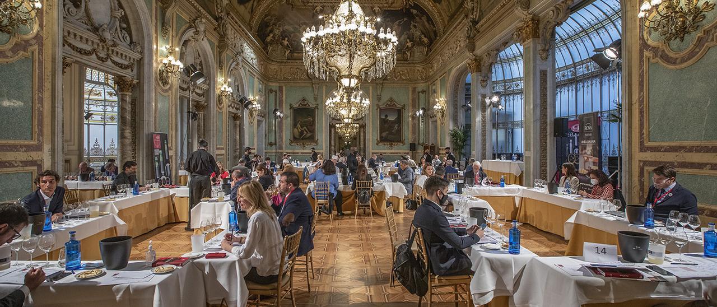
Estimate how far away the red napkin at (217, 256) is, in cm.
312.5
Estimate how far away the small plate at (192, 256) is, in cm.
312.9
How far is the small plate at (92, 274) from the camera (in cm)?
258.2
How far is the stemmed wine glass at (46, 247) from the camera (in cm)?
275.4
